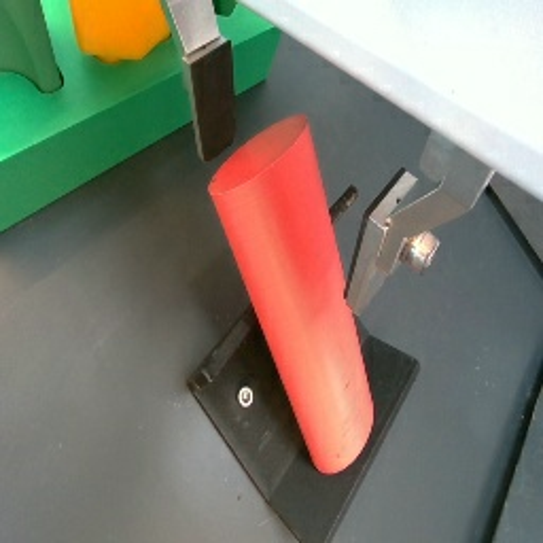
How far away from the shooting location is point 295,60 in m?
0.307

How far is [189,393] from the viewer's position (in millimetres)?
215

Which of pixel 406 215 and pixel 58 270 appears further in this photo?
pixel 58 270

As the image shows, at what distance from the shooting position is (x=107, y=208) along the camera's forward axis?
0.223 metres

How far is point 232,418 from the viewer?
0.213 m

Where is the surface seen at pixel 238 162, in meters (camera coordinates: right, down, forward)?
(-0.012, -0.036, 0.145)

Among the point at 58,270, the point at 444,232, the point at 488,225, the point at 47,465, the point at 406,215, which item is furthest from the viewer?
the point at 488,225

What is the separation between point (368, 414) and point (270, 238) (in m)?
0.122

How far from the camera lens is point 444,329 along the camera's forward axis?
0.295 m

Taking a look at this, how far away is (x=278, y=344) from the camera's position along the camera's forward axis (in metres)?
0.162

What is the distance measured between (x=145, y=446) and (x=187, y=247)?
3.98 inches

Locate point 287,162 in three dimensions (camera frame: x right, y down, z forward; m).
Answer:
(0.009, -0.032, 0.130)

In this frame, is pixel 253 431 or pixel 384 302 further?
pixel 384 302

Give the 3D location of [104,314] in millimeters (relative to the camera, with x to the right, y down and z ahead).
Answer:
(-102, 21, 209)

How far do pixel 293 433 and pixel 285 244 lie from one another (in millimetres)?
125

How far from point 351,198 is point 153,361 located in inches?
5.73

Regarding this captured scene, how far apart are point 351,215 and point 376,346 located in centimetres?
8.9

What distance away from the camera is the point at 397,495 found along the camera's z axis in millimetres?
246

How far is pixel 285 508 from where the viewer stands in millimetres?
203

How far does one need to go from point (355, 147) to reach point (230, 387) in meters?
0.201

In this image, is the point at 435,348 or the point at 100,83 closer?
the point at 100,83

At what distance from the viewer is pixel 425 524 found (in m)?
0.248

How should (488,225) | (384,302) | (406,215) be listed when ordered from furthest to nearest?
(488,225)
(384,302)
(406,215)
